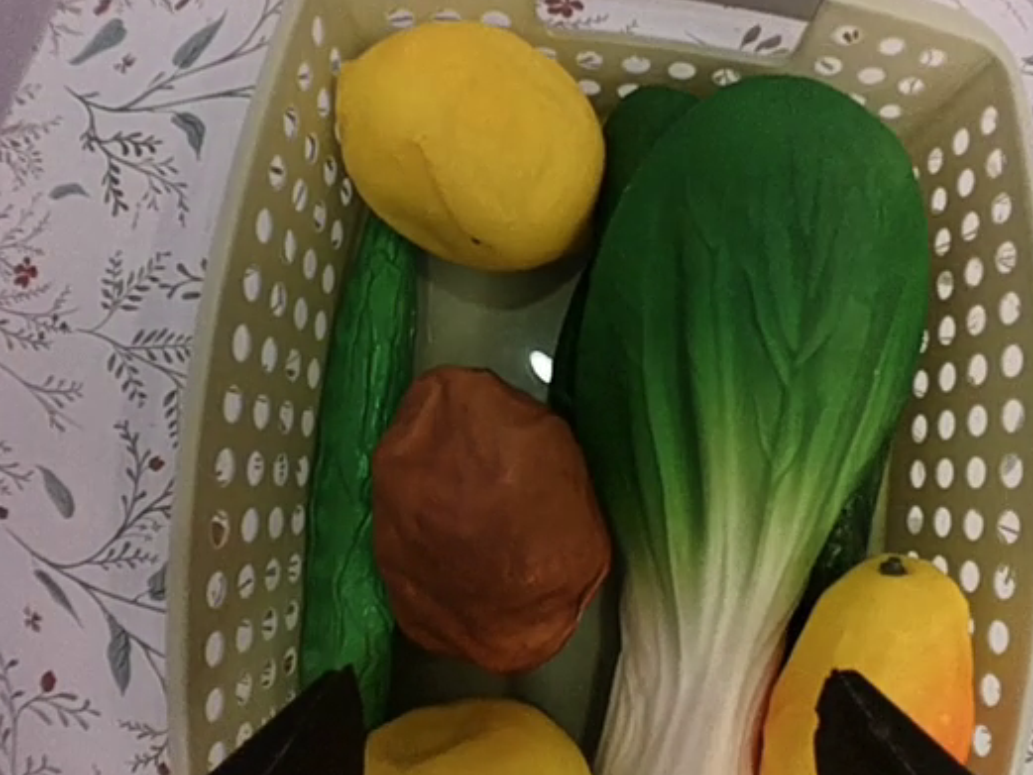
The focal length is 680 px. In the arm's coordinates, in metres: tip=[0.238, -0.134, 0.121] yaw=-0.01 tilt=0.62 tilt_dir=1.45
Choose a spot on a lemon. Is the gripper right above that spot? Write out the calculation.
Lemon: pixel (468, 133)
Spot straight below the gripper: (569, 618)
Error right in the picture: about -0.026 m
Error up in the picture: about 0.122 m
Picture right, in the arm's axes = (cos(yaw), sin(yaw)) = (cos(-0.01), sin(-0.01)) = (1.000, -0.010)
Picture up, in the arm's axes = (-sin(yaw), cos(yaw)) = (0.010, 1.000)
Move = error right * picture right + error up * picture up = -0.026 * (1.000, -0.010) + 0.122 * (0.010, 1.000) = (-0.025, 0.122) m
New position = tip + move = (0.238, -0.134) + (-0.025, 0.122) = (0.213, -0.012) m
Length of the move = sqrt((-0.025)^2 + 0.122^2) = 0.125 m
Lined up (within 0.02 m)? 0.125 >= 0.02, so no
